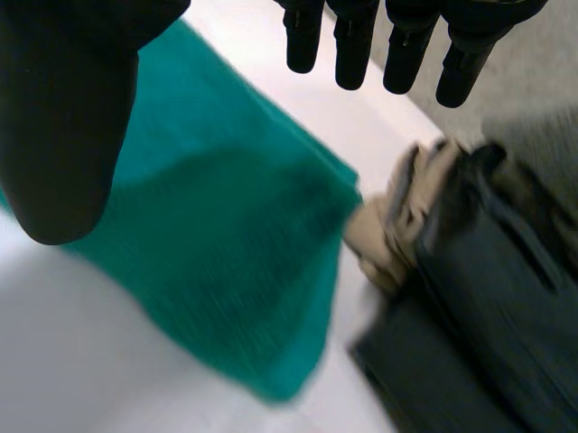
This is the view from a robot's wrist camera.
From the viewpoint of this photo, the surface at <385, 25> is 54 centimeters away.
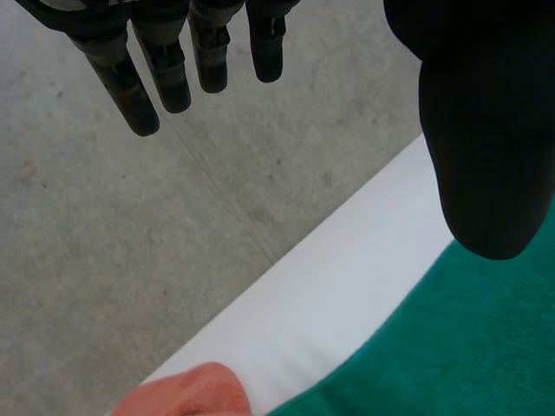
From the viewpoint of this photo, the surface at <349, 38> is 81 centimeters away.
